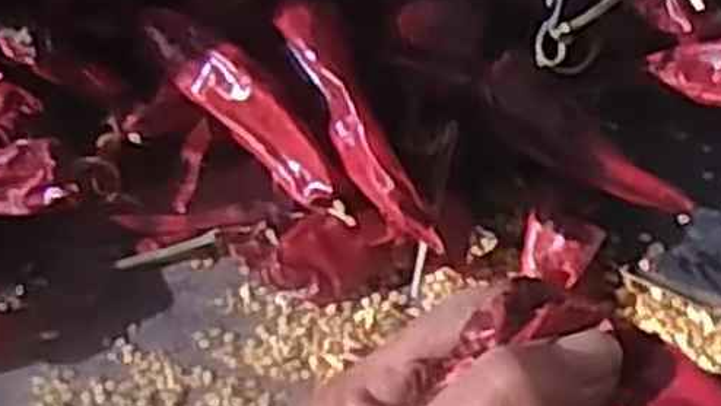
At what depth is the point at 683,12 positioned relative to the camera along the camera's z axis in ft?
1.368

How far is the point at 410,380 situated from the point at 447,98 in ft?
0.500

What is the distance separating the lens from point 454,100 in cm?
39.6

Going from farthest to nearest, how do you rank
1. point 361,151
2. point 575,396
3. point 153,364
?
point 153,364
point 361,151
point 575,396

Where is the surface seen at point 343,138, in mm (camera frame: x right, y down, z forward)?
(-6, -23, 382)

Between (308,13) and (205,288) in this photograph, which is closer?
(308,13)

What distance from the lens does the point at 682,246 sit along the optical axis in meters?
0.400

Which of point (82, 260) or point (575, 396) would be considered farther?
point (82, 260)

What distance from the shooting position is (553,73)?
40.7 centimetres

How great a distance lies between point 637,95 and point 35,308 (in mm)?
251

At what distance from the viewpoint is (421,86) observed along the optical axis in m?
0.391

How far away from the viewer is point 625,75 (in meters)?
0.427

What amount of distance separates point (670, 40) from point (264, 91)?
163mm

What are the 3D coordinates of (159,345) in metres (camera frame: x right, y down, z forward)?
(-0.076, 0.054, 0.413)

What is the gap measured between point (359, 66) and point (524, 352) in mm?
181

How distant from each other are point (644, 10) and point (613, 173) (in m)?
0.074

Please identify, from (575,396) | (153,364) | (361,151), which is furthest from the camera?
(153,364)

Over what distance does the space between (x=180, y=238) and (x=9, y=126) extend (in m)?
0.079

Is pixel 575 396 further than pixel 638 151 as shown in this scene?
No

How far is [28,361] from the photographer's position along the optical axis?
1.354 ft

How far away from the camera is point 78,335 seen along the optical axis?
1.376ft

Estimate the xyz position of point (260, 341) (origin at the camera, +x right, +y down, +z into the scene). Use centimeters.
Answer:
(-3.8, 5.2, 41.1)

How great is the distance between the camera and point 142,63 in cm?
40.6
